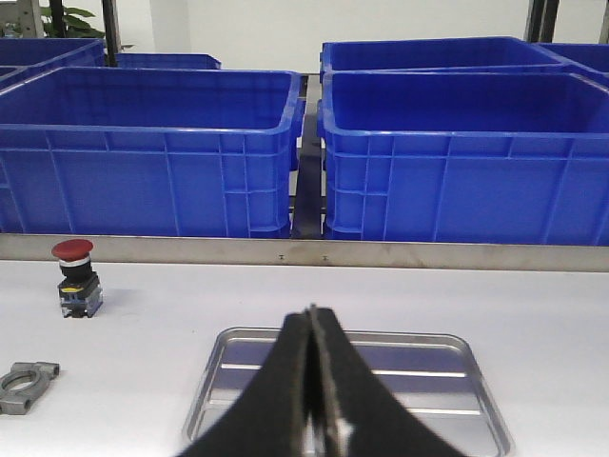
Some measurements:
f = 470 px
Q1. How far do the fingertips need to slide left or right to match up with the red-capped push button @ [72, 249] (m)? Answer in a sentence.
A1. The off-center distance of the red-capped push button @ [72, 249] from the gripper centerline is 0.235 m left.

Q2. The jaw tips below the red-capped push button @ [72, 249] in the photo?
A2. Yes.

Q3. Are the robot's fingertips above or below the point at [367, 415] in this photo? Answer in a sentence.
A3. The robot's fingertips appear above the point at [367, 415] in the photo.

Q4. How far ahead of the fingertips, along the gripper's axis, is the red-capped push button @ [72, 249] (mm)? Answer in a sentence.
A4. The red-capped push button @ [72, 249] lies ahead of the gripper tips, along the gripper axis, by 333 mm.

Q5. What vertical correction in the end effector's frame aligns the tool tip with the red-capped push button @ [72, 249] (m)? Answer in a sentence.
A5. The up/down offset of the red-capped push button @ [72, 249] from the tool axis, in gripper coordinates, is 0.126 m down.

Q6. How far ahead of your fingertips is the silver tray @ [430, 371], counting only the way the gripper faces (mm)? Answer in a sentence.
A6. The silver tray @ [430, 371] lies ahead of the gripper tips, along the gripper axis, by 243 mm.

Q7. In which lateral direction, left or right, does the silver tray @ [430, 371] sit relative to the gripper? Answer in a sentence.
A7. In this image, the silver tray @ [430, 371] sits on the gripper's right.

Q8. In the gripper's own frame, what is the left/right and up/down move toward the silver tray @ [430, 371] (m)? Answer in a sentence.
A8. The alignment correction needed for the silver tray @ [430, 371] in the end effector's frame is 0.108 m right and 0.201 m down.

